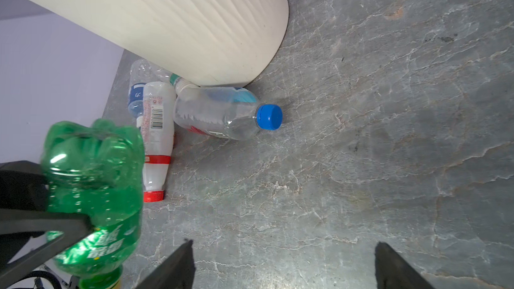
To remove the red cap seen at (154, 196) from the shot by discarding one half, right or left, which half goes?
Left.

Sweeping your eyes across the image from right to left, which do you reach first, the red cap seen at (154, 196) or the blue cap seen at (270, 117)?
The blue cap.

